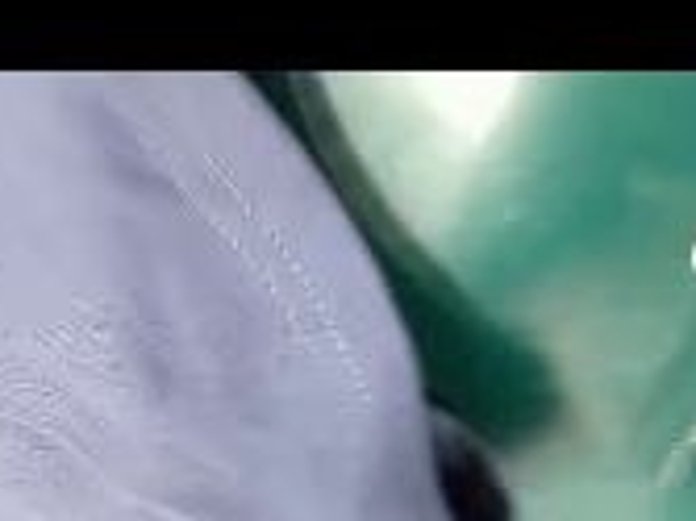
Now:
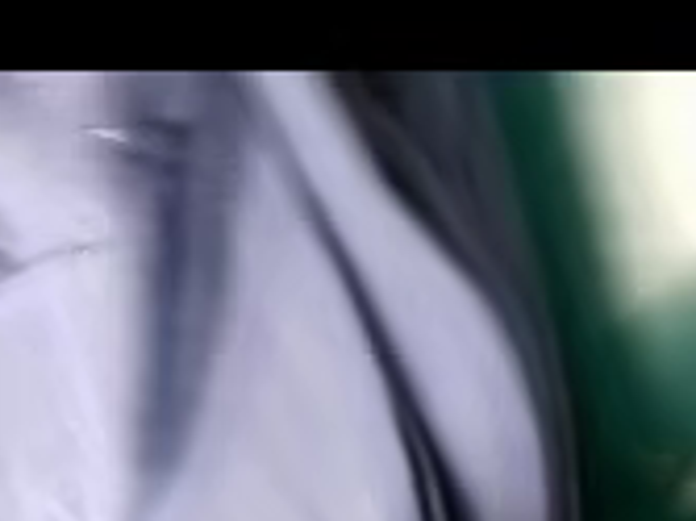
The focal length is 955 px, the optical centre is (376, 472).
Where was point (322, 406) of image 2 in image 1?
out of view
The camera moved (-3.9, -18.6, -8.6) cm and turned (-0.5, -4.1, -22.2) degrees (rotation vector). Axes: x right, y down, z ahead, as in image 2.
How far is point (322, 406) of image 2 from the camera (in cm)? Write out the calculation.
Same point in image 1: out of view, so can't triangulate
Estimated depth ≈ 15.5 cm
